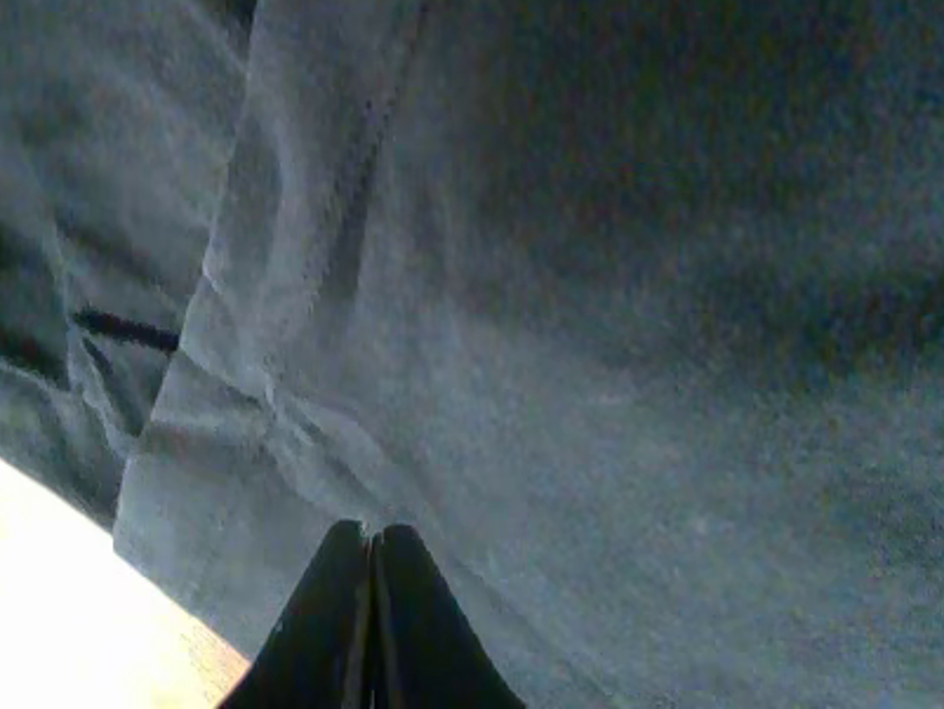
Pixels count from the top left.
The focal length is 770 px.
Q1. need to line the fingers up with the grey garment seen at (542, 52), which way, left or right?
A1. To bring the tool in line with the grey garment seen at (542, 52), nudge it right.

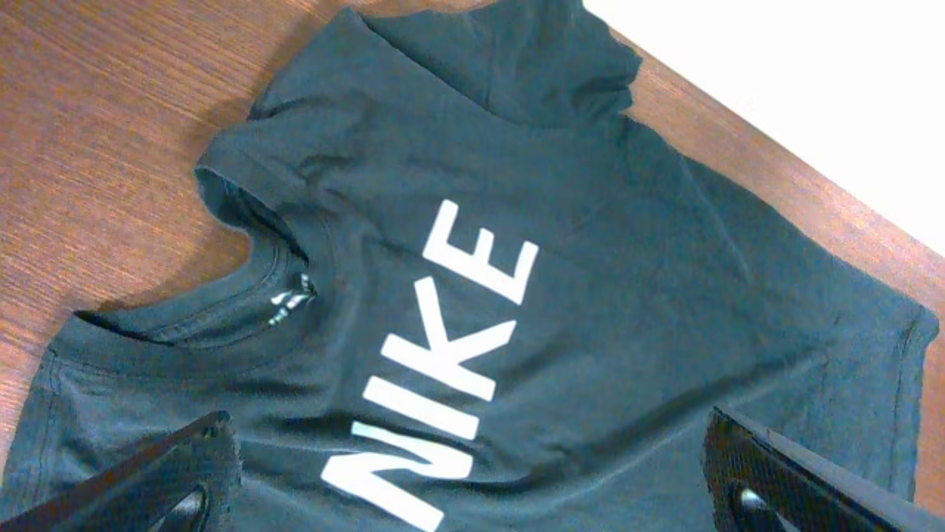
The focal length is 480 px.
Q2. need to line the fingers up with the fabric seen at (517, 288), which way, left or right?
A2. To bring the tool in line with the fabric seen at (517, 288), nudge it right.

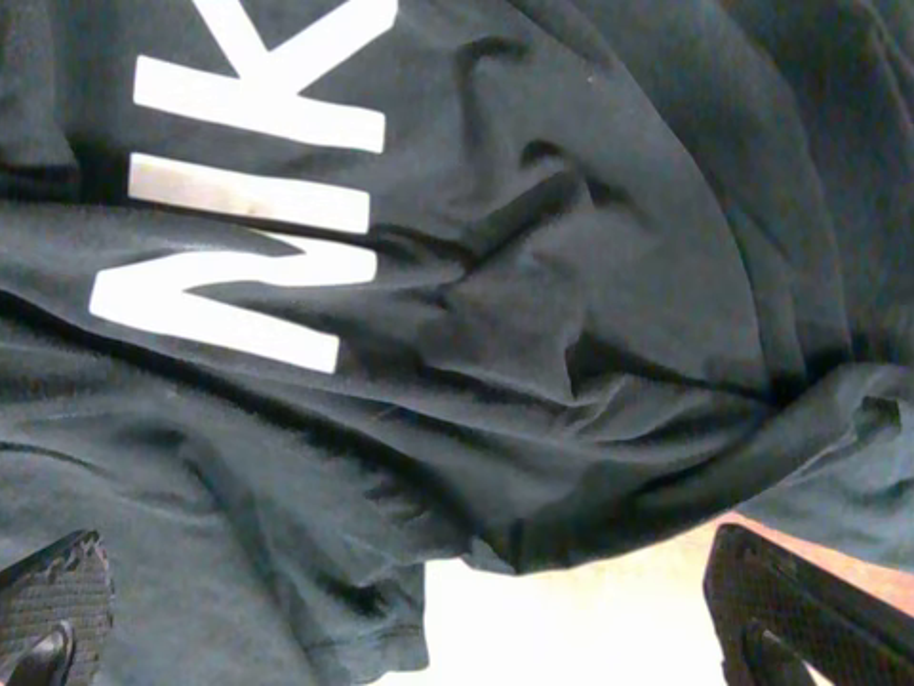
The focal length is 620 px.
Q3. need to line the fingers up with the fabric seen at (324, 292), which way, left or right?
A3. To bring the tool in line with the fabric seen at (324, 292), nudge it left.

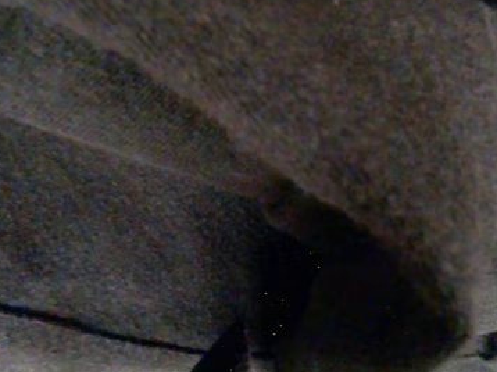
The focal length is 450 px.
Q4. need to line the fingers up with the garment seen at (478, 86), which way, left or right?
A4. To bring the tool in line with the garment seen at (478, 86), nudge it right.

